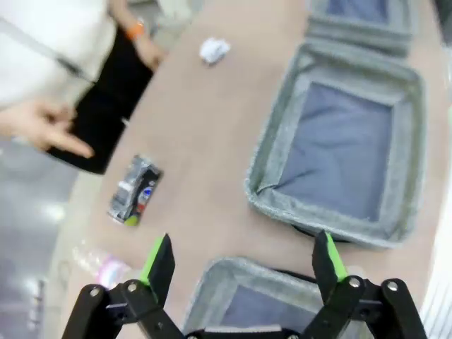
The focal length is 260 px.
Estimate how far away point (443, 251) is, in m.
0.281
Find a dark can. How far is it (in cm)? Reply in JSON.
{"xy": [135, 191], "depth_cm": 38.5}
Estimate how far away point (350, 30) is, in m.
0.379
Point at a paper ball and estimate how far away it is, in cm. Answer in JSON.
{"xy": [213, 50], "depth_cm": 46.3}
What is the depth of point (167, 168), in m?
0.432
